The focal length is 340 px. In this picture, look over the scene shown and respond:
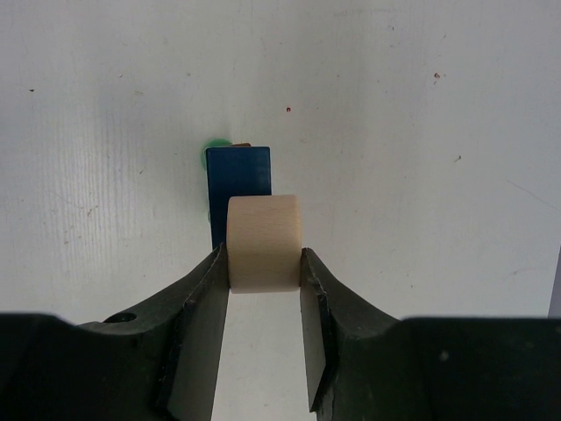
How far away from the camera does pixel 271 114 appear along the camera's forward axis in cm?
31.9

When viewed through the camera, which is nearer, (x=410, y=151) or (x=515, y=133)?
(x=410, y=151)

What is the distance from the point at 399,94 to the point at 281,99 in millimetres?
122

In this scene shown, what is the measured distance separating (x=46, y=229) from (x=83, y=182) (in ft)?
0.169

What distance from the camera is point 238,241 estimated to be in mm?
134

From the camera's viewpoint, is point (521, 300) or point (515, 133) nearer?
point (515, 133)

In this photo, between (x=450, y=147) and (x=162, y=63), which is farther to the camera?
(x=450, y=147)

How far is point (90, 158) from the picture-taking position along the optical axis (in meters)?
0.291

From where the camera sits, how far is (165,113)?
11.72 inches

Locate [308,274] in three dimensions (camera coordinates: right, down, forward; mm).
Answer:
(9, 19, 112)

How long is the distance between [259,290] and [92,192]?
224 millimetres

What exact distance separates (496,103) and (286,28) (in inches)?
9.63

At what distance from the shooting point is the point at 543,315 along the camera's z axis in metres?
0.453

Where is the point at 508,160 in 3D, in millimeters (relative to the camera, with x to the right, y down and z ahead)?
(262, -63, 391)

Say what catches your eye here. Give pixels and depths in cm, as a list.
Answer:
- top blue block (239, 179): 16.0 cm

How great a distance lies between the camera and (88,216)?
300mm

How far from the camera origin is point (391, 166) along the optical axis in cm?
35.8

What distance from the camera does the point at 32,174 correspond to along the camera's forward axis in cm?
28.3
